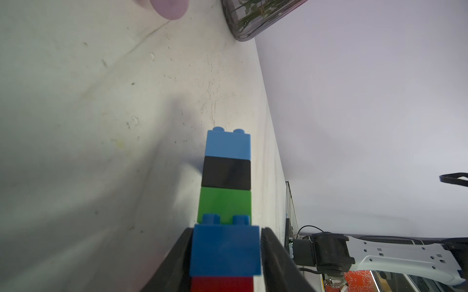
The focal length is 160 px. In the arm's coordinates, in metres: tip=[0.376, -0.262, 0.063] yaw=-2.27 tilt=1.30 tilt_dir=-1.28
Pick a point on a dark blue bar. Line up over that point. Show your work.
Dark blue bar: pixel (225, 250)
Spot straight below the gripper: (172, 235)
Offset right in the picture ~ -0.018 m (measured parallel to the ground, though from here the point appears right of the landing spot)
Offset up in the picture ~ -0.005 m
Picture right, in the arm's axes = (cos(yaw), sin(yaw)) = (cos(-2.27), sin(-2.27)) = (-0.644, -0.765)
Picture up, in the arm's axes = (-sin(yaw), cos(yaw)) = (0.765, -0.644)
Move = offset right * picture right + offset up * picture up = -0.018 * (-0.644, -0.765) + (-0.005) * (0.765, -0.644) = (0.008, 0.017) m
Target = tip + move = (0.376, -0.262) + (0.008, 0.017) = (0.384, -0.245) m
Distance to move = sqrt(0.008**2 + 0.017**2) = 0.019 m
Lined up before moving (within 0.02 m)? 0.019 < 0.02, so yes
